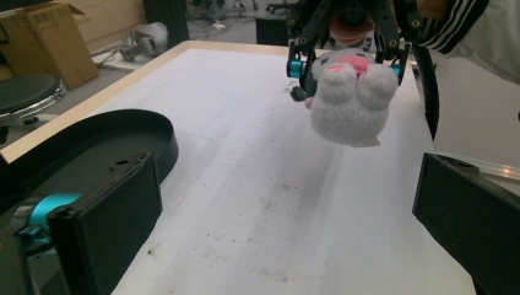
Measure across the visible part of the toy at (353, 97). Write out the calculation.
Physical size ~ 4.3 cm
Endpoints: (316, 86), (388, 108)
Apparent size = sqrt((388 - 316)**2 + (108 - 86)**2) = 75 px
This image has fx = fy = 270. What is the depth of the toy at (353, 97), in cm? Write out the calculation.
Distance from the camera = focal length * physical size / apparent size = 270 * 4.3 / 75 = 15.5 cm
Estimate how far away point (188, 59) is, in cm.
59.7
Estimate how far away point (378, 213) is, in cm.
26.0
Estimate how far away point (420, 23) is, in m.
0.210
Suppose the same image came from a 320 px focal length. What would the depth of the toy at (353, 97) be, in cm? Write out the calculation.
Distance from the camera = focal length * physical size / apparent size = 320 * 4.3 / 75 = 18.3 cm
